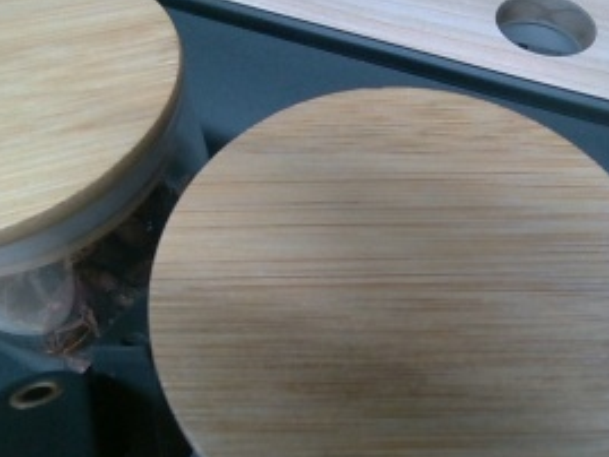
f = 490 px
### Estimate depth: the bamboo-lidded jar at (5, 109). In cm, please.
8.2

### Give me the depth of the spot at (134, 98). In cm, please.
8.2

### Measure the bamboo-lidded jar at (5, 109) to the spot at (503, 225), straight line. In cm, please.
7.7

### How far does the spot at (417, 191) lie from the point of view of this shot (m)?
0.064

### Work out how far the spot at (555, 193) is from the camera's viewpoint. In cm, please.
6.2

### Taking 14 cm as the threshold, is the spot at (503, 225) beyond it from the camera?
nope

